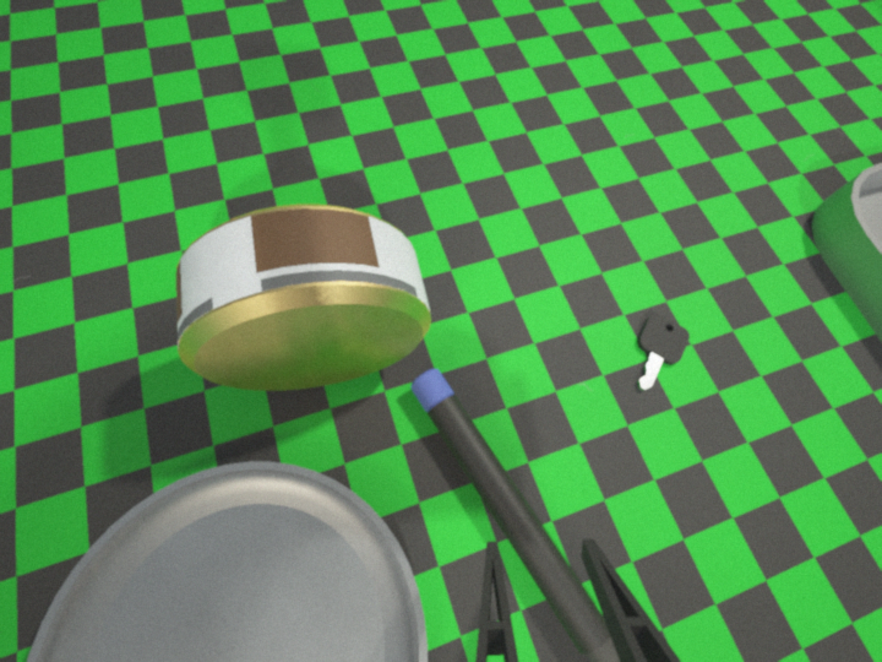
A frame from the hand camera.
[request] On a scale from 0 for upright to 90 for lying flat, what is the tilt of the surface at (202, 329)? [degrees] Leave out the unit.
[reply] 33
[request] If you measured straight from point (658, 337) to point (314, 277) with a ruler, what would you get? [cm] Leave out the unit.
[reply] 16.6
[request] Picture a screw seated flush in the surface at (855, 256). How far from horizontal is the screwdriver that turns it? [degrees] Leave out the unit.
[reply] 0
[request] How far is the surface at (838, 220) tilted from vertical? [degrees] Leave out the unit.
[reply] 0
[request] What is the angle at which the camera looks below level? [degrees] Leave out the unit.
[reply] 68
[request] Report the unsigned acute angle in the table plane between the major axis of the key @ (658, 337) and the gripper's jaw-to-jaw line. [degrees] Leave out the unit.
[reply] 58
